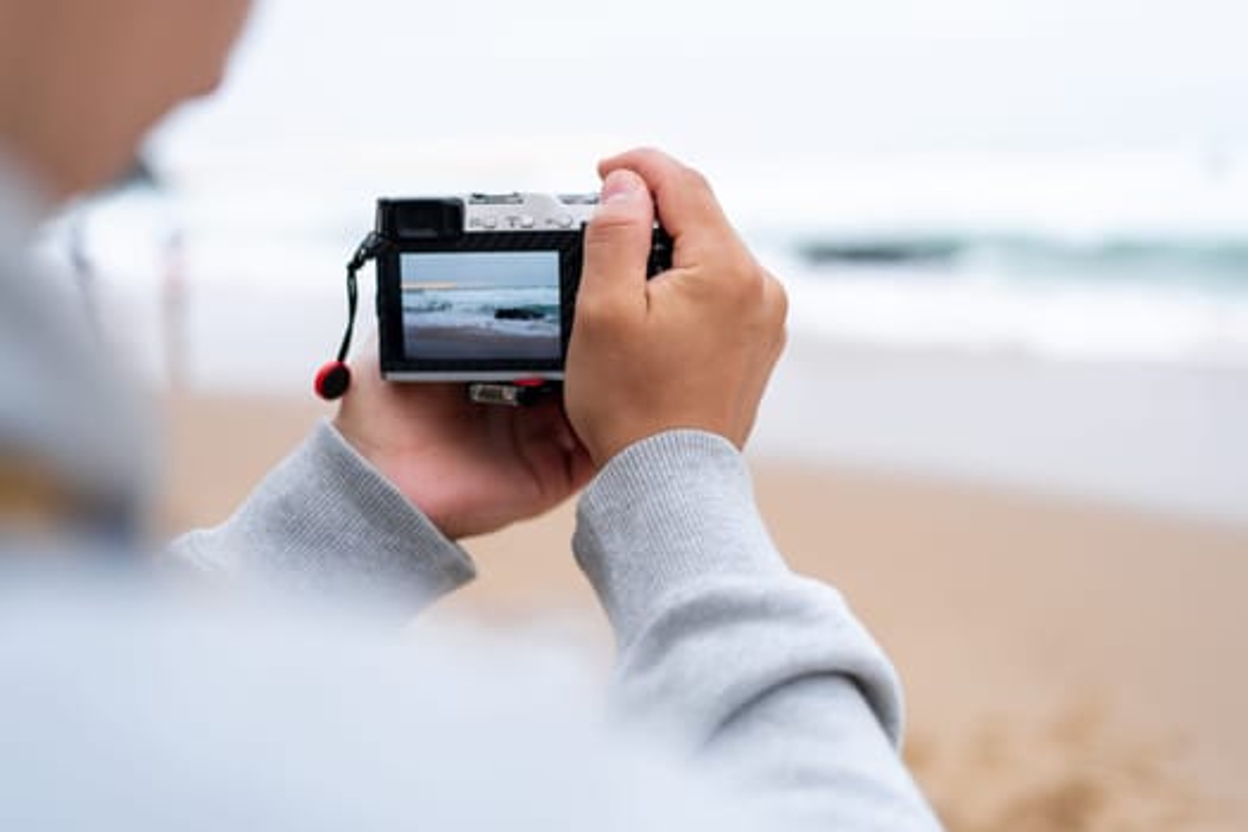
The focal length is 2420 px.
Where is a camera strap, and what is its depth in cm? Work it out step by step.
Location: (338, 367)
Endpoints: (329, 400), (372, 231)
Apparent span = sqrt((372 - 329)**2 + (400 - 231)**2) = 174 px
Real span ~ 6.8 cm
Depth = focal length * real span / apparent span = 2420 * 6.8 / 174 = 94.6 cm
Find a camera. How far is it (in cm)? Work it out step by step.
Location: (483, 284)
Endpoints: (379, 317), (662, 231)
Apparent span = sqrt((662 - 379)**2 + (317 - 231)**2) = 296 px
Real span ~ 11.5 cm
Depth = focal length * real span / apparent span = 2420 * 11.5 / 296 = 94.0 cm
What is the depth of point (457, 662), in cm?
52.3
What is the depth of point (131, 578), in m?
0.51
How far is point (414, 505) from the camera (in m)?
0.90
